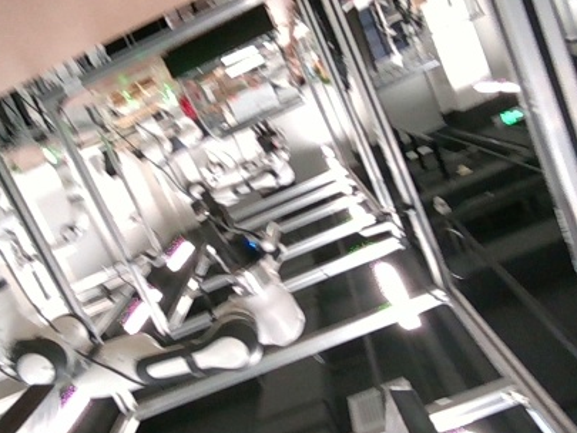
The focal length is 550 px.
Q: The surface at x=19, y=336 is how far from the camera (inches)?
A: 43.0
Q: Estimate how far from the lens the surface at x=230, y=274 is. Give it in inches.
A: 42.7
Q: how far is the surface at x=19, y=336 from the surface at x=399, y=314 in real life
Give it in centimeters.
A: 114.4
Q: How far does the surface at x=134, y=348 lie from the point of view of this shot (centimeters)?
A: 110.2
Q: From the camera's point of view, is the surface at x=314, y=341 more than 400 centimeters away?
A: No
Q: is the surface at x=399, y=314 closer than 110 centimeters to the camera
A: No
